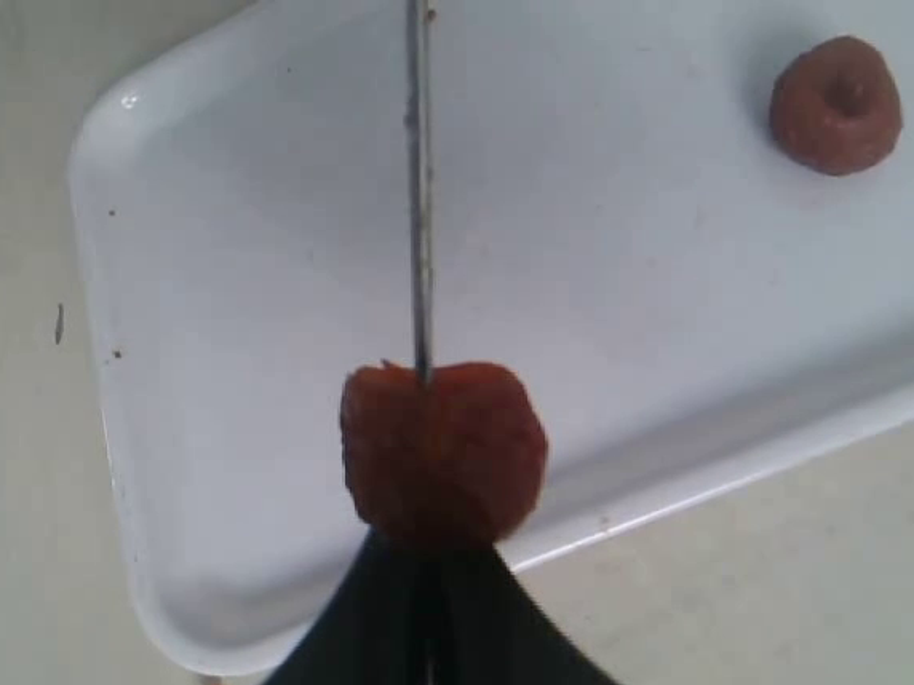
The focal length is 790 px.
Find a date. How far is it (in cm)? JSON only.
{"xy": [834, 104], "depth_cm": 17.3}
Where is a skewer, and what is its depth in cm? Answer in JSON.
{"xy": [419, 192], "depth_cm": 22.0}
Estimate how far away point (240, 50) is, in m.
0.259
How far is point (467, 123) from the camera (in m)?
0.226
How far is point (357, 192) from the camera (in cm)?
23.1
